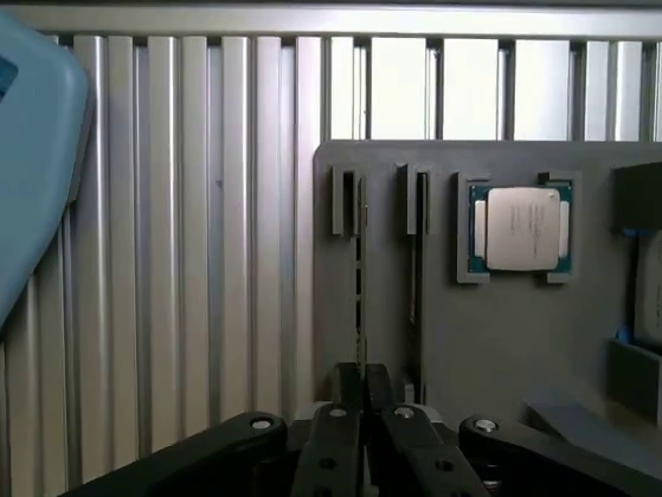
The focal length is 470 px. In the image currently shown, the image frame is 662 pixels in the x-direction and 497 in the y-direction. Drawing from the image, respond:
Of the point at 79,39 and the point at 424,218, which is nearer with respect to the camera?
the point at 424,218

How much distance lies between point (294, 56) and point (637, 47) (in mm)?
190

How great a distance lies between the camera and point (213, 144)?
10.08 inches

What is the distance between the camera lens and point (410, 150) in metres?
0.25

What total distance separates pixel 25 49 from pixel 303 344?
19.9 centimetres

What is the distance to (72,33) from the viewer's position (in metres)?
0.25

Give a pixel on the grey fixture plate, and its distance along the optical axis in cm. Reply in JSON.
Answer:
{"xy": [476, 344], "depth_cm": 25.4}

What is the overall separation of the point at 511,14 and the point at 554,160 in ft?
0.28

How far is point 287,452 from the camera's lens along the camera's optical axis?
101 mm

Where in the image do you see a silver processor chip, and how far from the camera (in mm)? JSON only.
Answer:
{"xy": [521, 230], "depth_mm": 237}

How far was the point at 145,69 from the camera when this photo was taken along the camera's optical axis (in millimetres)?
253

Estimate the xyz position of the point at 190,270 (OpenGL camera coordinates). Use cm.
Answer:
(-7.8, -1.2, -25.5)

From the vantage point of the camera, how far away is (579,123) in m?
0.26

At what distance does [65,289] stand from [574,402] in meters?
0.29

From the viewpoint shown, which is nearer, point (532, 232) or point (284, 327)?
point (532, 232)

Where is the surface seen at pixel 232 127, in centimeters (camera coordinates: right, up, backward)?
(-5.4, 6.6, -25.3)

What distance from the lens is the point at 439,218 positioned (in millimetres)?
249

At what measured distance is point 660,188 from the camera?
8.56 inches

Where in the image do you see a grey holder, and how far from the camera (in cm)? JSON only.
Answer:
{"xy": [346, 202], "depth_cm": 23.2}

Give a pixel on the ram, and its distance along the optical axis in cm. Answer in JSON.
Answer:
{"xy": [361, 290], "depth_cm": 25.1}

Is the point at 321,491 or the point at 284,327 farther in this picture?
the point at 284,327
